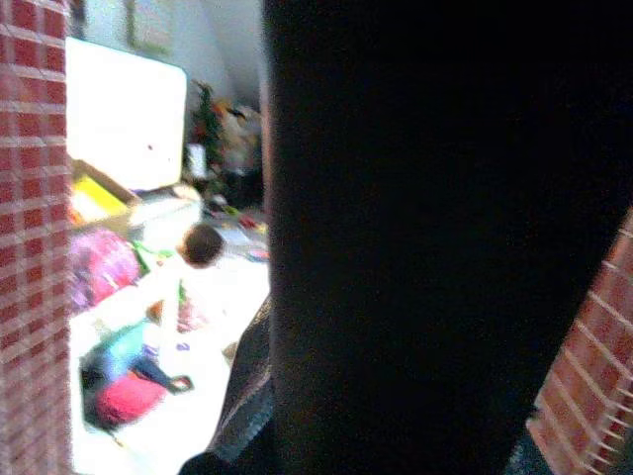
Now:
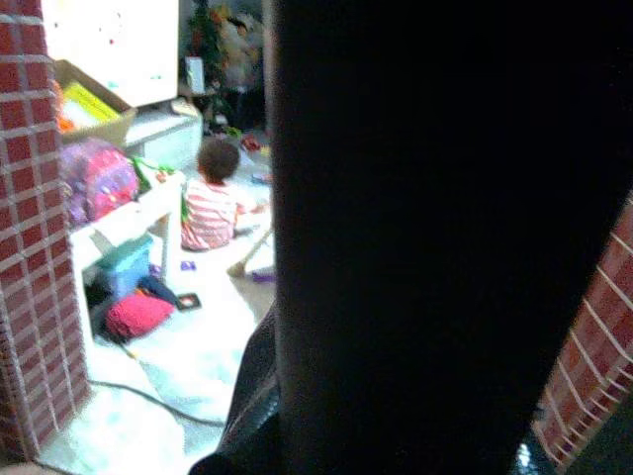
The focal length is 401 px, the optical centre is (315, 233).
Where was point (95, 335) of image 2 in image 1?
[85, 423]
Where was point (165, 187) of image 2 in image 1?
[163, 270]
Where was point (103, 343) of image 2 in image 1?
[92, 431]
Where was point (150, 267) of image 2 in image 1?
[145, 348]
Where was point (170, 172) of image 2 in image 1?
[168, 255]
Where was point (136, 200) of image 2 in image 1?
[135, 284]
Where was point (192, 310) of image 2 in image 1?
[184, 392]
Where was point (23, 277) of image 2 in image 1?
[23, 367]
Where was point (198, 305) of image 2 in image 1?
[190, 387]
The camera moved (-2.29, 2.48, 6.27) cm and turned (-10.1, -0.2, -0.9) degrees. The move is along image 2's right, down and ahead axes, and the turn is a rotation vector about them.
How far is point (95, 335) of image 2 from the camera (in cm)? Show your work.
Same point in image 1: (85, 423)
Lens distortion: small
With the camera's turn undone = (85, 423) rotated by (10.1, 0.2, 0.9) degrees = (99, 339)
Parallax in x = 99 - 95 = 4 px, too small to triangulate
Estimated depth ≈ 107.8 cm
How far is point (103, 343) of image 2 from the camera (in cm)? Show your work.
Same point in image 1: (92, 431)
Lens distortion: small
With the camera's turn undone = (92, 431) rotated by (10.1, 0.2, 0.9) degrees = (106, 346)
Parallax in x = 106 - 103 = 3 px, too small to triangulate
Estimated depth ≈ 106.4 cm
